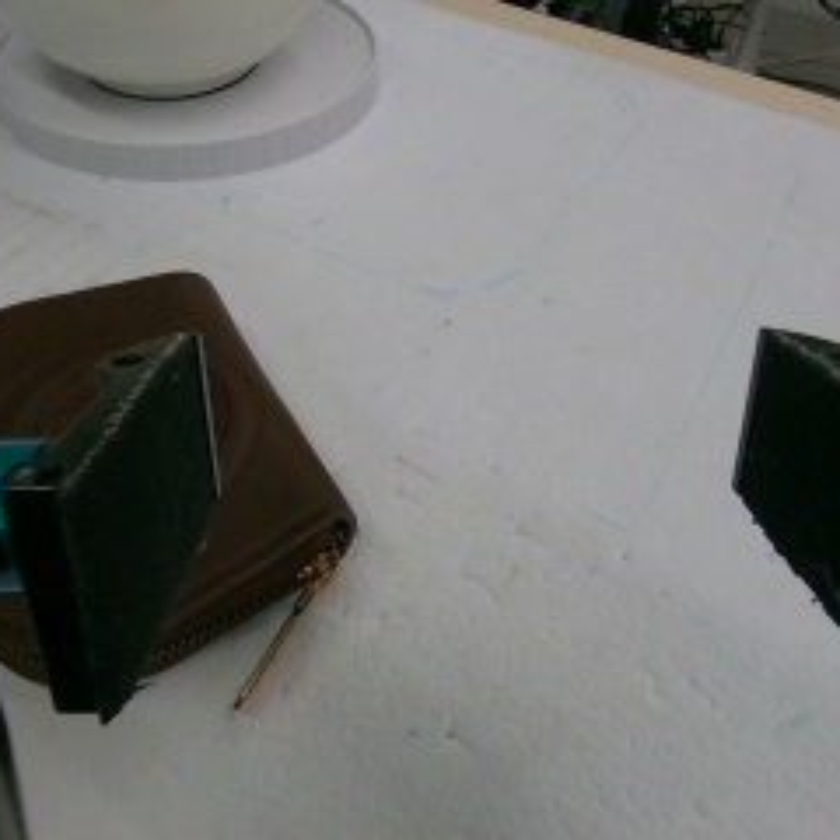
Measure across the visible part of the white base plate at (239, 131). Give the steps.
True span ≈ 15.2 cm
Edge pixels: (5, 118), (377, 77)
Span in pixels = √((377 − 5)² + (118 − 77)²) = 374 px
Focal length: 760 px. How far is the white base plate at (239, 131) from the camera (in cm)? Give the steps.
Depth = focal length × true span ÷ span in pixels = 760 × 15.2 ÷ 374 = 30.9 cm
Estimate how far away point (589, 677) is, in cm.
17.0
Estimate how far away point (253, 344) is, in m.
0.23
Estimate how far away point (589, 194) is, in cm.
29.4
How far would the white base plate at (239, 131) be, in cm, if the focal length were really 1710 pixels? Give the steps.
Depth = focal length × true span ÷ span in pixels = 1710 × 15.2 ÷ 374 = 69.5 cm
